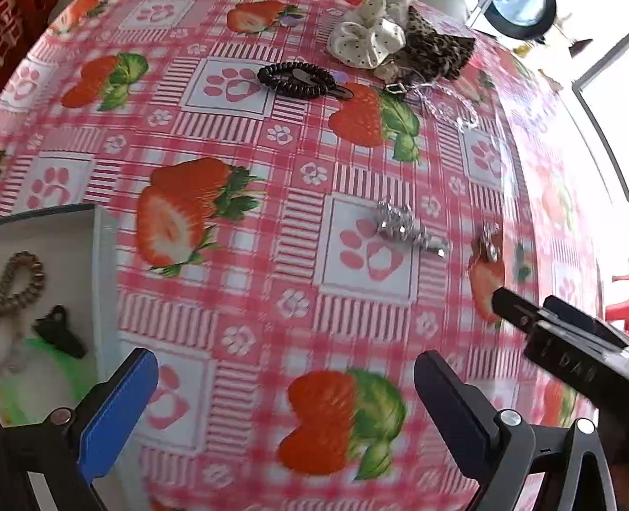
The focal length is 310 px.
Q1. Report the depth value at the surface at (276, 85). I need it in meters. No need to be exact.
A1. 0.22 m.

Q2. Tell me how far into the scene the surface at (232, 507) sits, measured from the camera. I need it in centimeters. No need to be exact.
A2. 15 cm.

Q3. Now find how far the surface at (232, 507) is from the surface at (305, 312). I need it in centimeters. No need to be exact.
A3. 15 cm.

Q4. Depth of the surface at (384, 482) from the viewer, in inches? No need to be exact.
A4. 7 in.

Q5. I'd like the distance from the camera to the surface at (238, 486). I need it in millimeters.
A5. 154 mm.

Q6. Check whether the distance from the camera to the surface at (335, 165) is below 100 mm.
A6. No.

